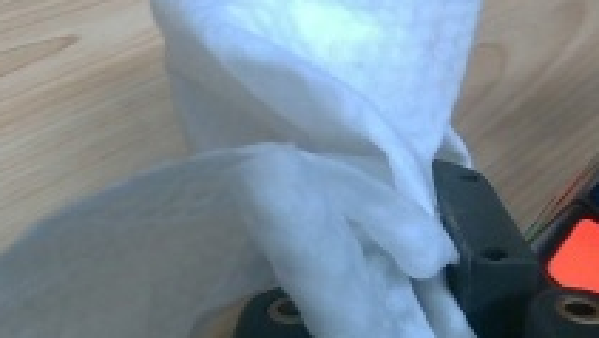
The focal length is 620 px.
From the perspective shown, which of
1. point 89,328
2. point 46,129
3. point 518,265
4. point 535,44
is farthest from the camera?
point 535,44

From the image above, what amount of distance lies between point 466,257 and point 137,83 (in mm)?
116

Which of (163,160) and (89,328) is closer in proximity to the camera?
(89,328)

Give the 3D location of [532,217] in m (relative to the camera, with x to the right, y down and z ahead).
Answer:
(0.064, 0.013, 0.166)

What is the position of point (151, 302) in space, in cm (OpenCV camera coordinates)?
(-2.4, 2.2, 10.1)

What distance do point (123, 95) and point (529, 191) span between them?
0.372ft

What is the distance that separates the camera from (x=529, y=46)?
206 mm

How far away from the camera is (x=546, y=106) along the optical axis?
7.52 inches

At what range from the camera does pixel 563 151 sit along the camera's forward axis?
0.18 meters

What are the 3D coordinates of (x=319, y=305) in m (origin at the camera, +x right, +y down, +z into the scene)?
(0.002, 0.014, 0.063)

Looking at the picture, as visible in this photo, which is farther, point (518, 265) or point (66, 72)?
point (66, 72)

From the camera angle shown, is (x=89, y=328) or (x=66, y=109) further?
(x=66, y=109)

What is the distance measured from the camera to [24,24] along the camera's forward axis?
0.562 ft

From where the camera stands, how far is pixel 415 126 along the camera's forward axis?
8.8cm

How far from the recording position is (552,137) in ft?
0.60

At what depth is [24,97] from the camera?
0.518 ft

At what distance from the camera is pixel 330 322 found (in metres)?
0.06

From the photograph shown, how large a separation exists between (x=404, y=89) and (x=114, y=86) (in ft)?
0.33

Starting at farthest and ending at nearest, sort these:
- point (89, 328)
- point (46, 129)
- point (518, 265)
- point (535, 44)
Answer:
point (535, 44)
point (46, 129)
point (89, 328)
point (518, 265)

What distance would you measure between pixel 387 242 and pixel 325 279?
0.51 inches

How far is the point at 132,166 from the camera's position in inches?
6.03

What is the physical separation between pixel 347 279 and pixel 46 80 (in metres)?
0.12
